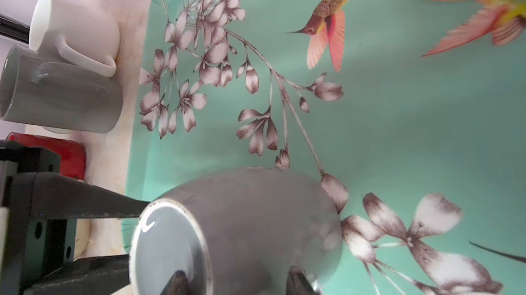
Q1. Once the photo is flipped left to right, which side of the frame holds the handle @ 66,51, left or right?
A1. right

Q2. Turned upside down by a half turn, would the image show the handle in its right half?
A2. yes

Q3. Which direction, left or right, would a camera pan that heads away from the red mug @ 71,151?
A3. right

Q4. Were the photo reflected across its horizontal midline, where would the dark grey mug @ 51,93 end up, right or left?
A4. left

